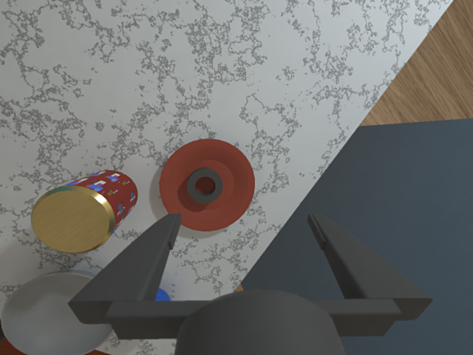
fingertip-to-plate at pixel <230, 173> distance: 20.3 centimeters
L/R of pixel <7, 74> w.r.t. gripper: Left
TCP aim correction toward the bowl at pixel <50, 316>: Left: 29.5 centimeters and down: 25.1 centimeters
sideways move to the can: Left: 15.9 centimeters
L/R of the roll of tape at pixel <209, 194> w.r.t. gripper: Left
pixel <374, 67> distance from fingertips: 40.8 centimeters
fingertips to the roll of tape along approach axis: 15.9 centimeters
